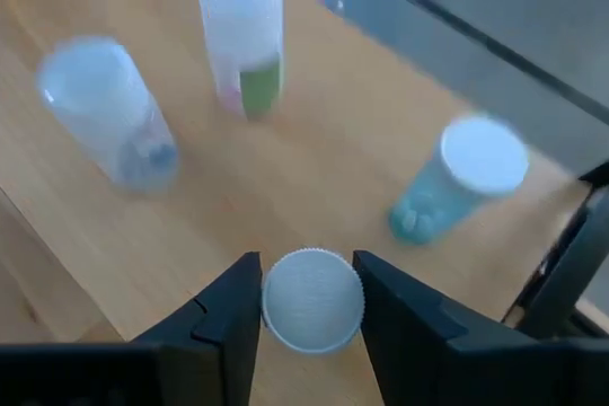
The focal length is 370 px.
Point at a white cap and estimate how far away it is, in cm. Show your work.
Location: (311, 302)
Opposite edges: (312, 248), (312, 353)
Size in pixels = 353 - 248 = 105 px
Real size ~ 2.4 cm
Distance = focal length * real size / size in pixels = 370 * 2.4 / 105 = 8.5 cm
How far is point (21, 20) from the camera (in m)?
0.20
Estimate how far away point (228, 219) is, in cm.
16.1
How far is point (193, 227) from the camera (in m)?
0.16
